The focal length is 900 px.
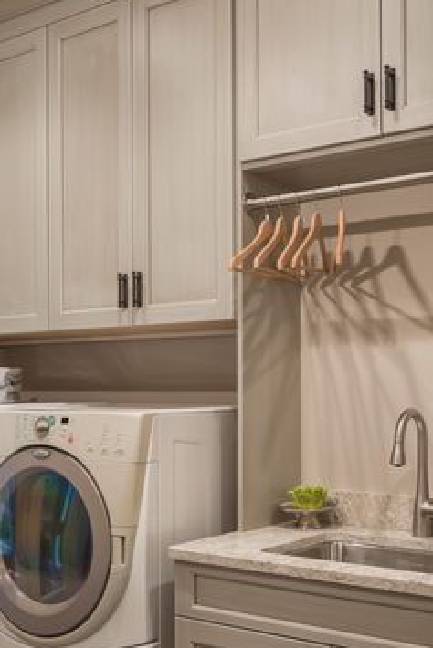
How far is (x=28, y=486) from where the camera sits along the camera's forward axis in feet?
8.81

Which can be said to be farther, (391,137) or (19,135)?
(19,135)

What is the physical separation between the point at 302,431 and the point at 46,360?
127cm

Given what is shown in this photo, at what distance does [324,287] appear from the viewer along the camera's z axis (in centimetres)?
286

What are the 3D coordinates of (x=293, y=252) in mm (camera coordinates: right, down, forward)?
(220, -203, 2603)

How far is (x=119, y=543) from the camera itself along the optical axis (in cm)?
242

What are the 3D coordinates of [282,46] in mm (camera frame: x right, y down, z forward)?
(185, -777, 2574)

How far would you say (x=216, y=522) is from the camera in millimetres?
2667

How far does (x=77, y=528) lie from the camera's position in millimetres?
2530

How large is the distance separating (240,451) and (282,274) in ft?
1.74

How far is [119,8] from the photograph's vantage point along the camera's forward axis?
3.01m

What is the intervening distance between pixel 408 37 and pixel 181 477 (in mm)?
1318

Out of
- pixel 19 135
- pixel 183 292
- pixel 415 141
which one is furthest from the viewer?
pixel 19 135

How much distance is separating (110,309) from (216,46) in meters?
0.89

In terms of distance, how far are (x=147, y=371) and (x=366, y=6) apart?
152cm

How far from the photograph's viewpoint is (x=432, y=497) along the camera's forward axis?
2590mm

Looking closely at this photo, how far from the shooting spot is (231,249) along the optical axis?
268 cm

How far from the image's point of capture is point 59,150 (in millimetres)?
3164

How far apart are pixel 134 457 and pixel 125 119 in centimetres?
116

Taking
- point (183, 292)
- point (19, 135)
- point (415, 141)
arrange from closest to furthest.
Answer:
point (415, 141)
point (183, 292)
point (19, 135)

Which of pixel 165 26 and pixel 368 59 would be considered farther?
pixel 165 26

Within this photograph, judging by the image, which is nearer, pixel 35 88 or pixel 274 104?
pixel 274 104

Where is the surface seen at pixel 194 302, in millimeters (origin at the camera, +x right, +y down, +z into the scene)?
(-67, -66, 2771)
